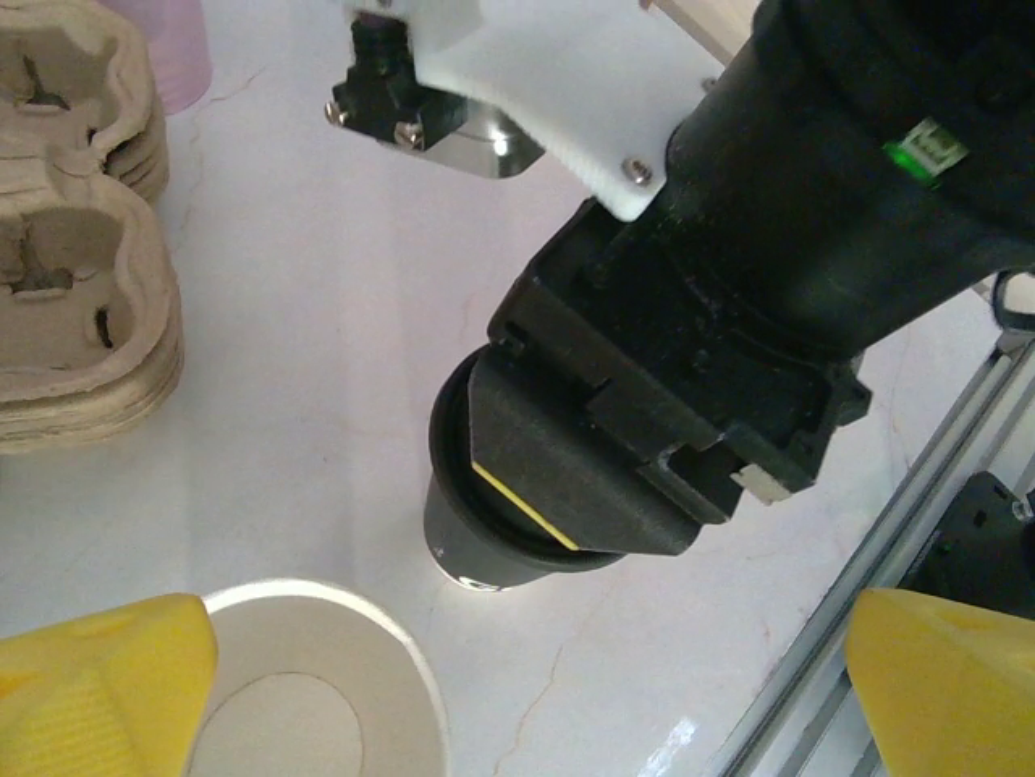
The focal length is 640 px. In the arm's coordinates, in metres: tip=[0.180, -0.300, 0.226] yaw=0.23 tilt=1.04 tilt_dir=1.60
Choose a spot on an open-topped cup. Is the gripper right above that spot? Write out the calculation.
Open-topped cup: at (324, 680)
Where the gripper would land: (421, 694)
Gap right in the picture ≈ -0.023 m
Gap up in the picture ≈ 0.015 m
Picture right, in the arm's axes = (cos(yaw), sin(yaw)) = (cos(0.23), sin(0.23)) = (0.974, 0.228)
Picture up, in the arm's axes = (-sin(yaw), cos(yaw)) = (-0.228, 0.974)
Move = gap right × picture right + gap up × picture up = -0.023 × (0.974, 0.228) + 0.015 × (-0.228, 0.974) = (-0.026, 0.009) m
Target = tip + move = (0.180, -0.300) + (-0.026, 0.009) = (0.154, -0.291) m
Distance to move = √((-0.026)² + 0.009²) = 0.028 m
Lined up (within 0.02 m)? 0.028 ≥ 0.02, so no
